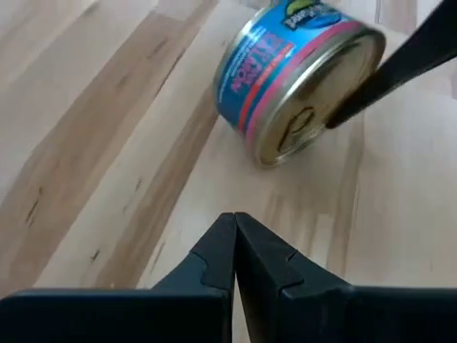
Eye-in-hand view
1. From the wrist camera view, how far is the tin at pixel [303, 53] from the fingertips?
3.1 inches
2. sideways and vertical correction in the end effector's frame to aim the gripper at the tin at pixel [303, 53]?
1.2 inches to the right / 2.3 inches up
